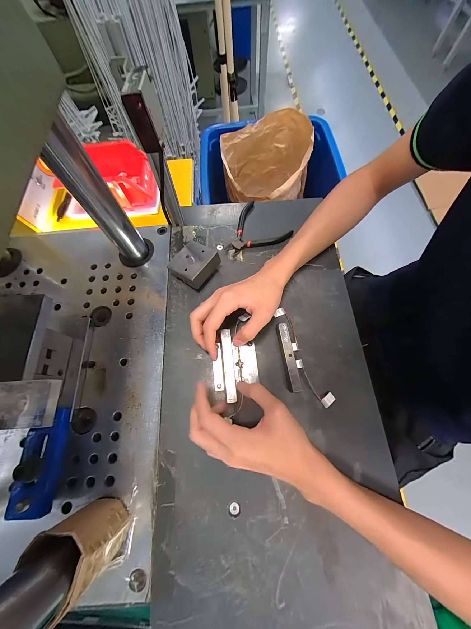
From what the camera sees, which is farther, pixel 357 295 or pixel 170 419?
pixel 357 295

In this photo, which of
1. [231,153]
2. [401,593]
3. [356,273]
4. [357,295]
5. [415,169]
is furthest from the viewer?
[231,153]

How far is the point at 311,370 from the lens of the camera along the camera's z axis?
328 mm

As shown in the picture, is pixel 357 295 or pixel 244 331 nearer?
pixel 244 331

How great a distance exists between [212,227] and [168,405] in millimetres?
316

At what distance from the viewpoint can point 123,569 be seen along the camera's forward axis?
252 mm

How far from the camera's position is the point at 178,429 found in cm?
30.2

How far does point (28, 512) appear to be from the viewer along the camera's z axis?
247 millimetres

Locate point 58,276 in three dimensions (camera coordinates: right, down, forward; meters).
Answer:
(-0.319, -0.068, 0.402)

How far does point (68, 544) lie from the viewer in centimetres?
20.4

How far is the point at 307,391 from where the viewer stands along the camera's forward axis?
0.315 metres

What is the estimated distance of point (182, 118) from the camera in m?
1.119

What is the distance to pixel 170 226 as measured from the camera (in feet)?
1.393

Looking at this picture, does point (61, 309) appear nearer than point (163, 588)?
No

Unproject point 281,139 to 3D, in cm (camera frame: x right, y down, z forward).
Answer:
(18.1, -67.9, 86.9)

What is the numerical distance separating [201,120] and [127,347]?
230.2 centimetres

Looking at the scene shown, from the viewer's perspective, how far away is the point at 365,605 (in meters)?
0.241

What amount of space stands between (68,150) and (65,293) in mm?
234

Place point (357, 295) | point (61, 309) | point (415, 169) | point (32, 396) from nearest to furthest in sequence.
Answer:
point (32, 396) < point (415, 169) < point (61, 309) < point (357, 295)

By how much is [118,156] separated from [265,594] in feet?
2.568

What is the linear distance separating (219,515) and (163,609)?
0.098 meters

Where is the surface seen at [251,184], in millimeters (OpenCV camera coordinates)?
(74, -589, 1016)

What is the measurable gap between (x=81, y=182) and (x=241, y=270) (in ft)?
0.798
